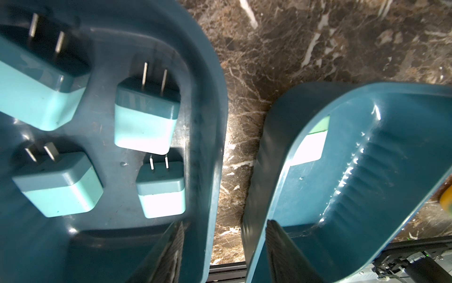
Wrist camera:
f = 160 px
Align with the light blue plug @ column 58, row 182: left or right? left
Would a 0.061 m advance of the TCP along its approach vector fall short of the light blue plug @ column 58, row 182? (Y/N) N
